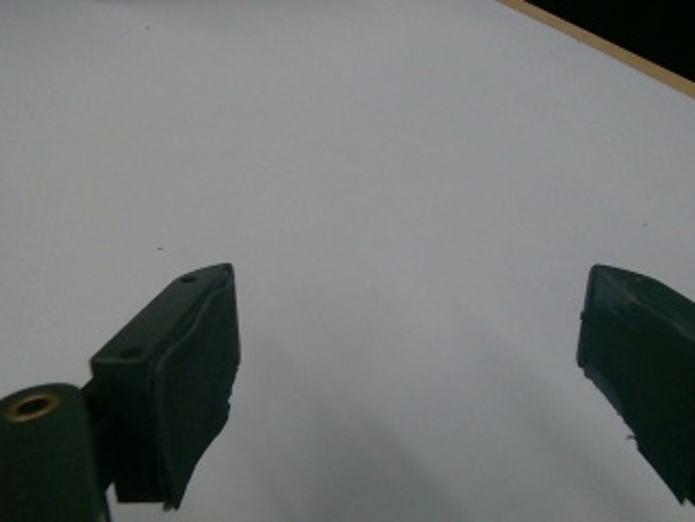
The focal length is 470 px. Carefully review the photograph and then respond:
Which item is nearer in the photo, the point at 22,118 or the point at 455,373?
the point at 455,373

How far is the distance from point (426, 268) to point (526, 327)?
0.042 m

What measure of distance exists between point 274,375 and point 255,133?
0.127m

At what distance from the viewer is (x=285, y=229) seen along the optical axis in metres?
0.184

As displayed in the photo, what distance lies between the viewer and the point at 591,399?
0.488ft

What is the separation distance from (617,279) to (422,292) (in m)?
0.090

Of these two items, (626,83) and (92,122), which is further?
(626,83)

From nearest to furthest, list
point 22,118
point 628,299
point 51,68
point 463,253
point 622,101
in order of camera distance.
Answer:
point 628,299
point 463,253
point 22,118
point 51,68
point 622,101

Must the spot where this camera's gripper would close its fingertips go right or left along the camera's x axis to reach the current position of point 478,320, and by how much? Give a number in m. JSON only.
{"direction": "right", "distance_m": 0.033}

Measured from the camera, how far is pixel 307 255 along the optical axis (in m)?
0.176

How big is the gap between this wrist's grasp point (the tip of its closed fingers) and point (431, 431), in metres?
0.048

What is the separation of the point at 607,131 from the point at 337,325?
0.217 metres

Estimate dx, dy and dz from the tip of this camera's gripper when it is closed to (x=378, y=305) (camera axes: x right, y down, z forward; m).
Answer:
(-0.003, 0.007, 0.053)

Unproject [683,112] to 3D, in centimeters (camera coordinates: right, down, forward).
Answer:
(22.4, -9.9, 30.4)

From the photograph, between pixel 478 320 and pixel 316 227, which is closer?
pixel 478 320

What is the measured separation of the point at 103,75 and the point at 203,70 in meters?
0.049

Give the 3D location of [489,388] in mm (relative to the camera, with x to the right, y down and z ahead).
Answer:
(45, 40, 147)

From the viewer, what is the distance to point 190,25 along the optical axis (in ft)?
0.966

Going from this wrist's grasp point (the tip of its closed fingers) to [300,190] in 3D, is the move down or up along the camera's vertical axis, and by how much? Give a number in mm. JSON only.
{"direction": "up", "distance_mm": 38}

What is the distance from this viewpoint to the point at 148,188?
19.0 centimetres

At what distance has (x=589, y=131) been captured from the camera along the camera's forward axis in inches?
10.57

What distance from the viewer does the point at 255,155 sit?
213mm

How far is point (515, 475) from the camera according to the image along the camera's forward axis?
13.0 cm

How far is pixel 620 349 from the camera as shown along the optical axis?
0.081 m

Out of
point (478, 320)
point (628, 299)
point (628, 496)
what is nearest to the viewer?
point (628, 299)

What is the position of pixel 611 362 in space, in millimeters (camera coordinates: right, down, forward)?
(48, 19, 84)

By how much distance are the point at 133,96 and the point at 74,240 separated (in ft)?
0.320
